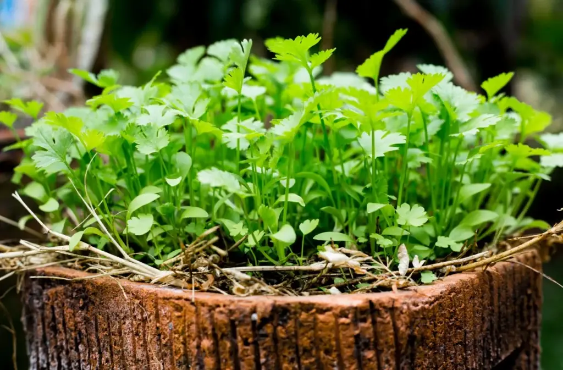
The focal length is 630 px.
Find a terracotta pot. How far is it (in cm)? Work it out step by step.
Location: (286, 326)
Endpoints: (26, 326), (539, 322)
Size in pixels = √((539 − 26)² + (326 − 322)²) = 513 px
Real size ≈ 22.6 cm
Depth = focal length × real size / size in pixels = 630 × 22.6 / 513 = 27.8 cm
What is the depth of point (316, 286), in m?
0.29
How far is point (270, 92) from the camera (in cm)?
39.4
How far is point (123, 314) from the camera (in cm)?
29.4
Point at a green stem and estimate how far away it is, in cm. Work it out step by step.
Location: (324, 134)
Endpoints: (309, 68), (338, 204)
Size in pixels = √((338 − 309)² + (204 − 68)²) = 139 px
Real size ≈ 6.9 cm
Depth = focal length × real size / size in pixels = 630 × 6.9 / 139 = 31.3 cm
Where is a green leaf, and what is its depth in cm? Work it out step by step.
Location: (293, 48)
Endpoints: (268, 49), (320, 40)
Size in pixels = √((320 − 268)² + (49 − 40)²) = 53 px
Real size ≈ 2.4 cm
Depth = focal length × real size / size in pixels = 630 × 2.4 / 53 = 28.5 cm
